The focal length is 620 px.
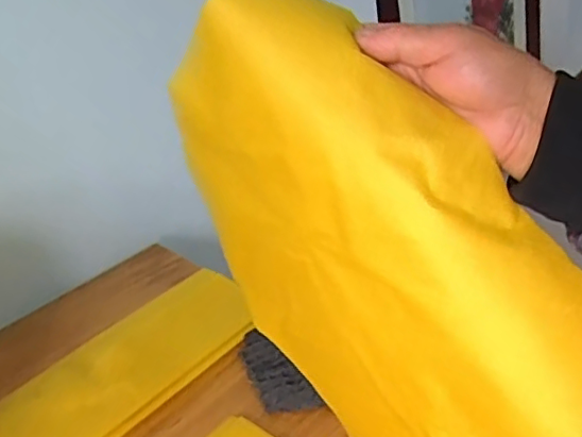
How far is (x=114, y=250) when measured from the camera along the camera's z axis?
1.680 meters

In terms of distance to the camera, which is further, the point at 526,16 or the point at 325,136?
the point at 526,16

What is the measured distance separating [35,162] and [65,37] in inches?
11.19

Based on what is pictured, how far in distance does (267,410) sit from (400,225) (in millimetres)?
328

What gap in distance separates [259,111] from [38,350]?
515 mm

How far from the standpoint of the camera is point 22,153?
149.1 cm

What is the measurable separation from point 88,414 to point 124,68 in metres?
0.997

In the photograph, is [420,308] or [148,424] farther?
[148,424]

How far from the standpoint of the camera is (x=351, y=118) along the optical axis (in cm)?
31.5

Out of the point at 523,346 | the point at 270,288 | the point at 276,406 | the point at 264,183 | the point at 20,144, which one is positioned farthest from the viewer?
the point at 20,144

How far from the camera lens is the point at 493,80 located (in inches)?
11.87

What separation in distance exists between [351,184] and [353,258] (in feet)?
0.159

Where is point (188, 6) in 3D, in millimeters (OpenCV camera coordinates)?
(-208, -443, 1350)

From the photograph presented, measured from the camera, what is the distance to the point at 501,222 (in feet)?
1.030

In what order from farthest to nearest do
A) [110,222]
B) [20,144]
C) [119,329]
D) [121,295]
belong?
[110,222], [20,144], [121,295], [119,329]

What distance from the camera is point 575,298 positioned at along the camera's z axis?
312 mm

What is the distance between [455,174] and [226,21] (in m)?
0.143

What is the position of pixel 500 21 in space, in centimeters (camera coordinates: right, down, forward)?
(53.8, -50.6, 153.0)

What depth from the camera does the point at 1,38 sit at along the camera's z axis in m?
1.387

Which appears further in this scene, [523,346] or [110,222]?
[110,222]

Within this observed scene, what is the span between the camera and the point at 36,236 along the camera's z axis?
1568mm

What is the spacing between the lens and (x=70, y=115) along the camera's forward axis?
57.81 inches

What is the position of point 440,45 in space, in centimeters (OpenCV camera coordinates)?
(7.6, -8.8, 30.6)
